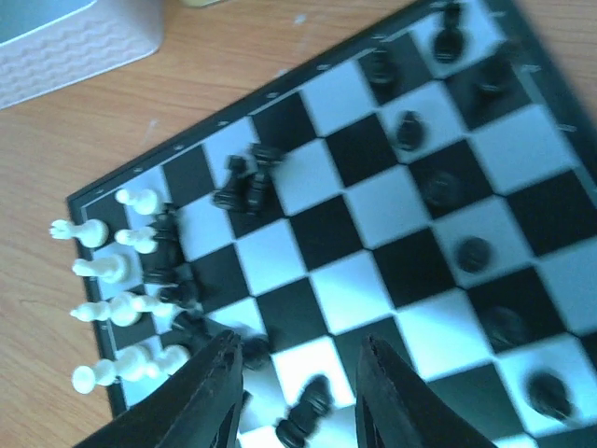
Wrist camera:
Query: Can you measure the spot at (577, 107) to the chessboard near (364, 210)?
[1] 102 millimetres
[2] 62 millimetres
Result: [1]
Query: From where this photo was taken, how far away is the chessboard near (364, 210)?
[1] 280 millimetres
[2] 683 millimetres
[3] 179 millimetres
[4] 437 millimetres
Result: [3]
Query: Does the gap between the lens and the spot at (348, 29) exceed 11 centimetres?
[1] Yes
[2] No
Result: [1]
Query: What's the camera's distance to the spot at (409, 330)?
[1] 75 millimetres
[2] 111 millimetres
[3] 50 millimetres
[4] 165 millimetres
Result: [4]
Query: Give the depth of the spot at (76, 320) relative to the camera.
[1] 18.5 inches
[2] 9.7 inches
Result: [2]
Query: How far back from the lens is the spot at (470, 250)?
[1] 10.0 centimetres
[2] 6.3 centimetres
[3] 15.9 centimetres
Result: [3]
